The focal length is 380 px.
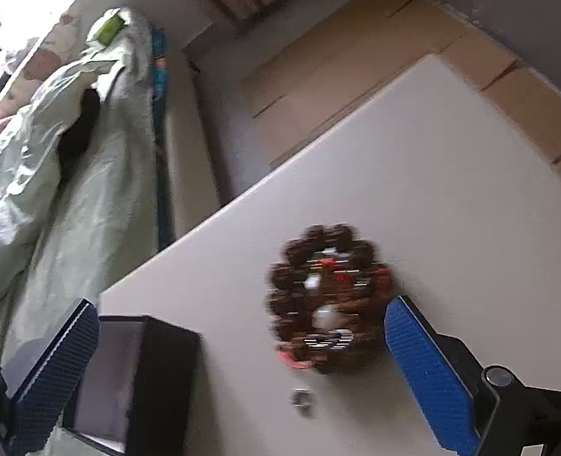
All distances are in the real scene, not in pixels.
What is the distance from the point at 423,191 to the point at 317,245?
0.08m

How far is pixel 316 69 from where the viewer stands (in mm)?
1103

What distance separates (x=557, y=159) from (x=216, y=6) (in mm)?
1382

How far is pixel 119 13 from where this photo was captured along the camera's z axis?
1.09 m

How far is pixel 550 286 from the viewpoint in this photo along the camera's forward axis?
6.54 inches

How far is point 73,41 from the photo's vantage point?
1.38 m

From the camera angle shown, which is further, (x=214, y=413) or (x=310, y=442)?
(x=214, y=413)

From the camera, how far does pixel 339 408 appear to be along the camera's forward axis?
0.21 meters

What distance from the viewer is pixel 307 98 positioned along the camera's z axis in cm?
106.9

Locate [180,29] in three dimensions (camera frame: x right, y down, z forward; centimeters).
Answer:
(-44.9, -91.3, 150.7)

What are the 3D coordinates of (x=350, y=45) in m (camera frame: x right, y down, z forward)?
(0.229, -0.557, 1.051)

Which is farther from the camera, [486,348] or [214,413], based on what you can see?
[214,413]

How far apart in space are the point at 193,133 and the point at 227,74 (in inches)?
20.17

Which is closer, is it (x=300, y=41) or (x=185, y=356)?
(x=185, y=356)

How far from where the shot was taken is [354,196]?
0.28 m

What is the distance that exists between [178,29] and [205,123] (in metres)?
0.57

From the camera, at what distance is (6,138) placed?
1.04 m

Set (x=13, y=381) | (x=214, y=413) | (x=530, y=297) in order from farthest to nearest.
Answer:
1. (x=214, y=413)
2. (x=530, y=297)
3. (x=13, y=381)

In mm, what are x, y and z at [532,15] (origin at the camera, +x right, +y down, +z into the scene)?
(514, -395, 522)

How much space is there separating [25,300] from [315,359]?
630 millimetres

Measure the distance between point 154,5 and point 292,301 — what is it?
163.4 centimetres

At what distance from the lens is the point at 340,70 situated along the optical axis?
103.0 centimetres

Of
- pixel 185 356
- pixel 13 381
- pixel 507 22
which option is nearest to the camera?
pixel 13 381
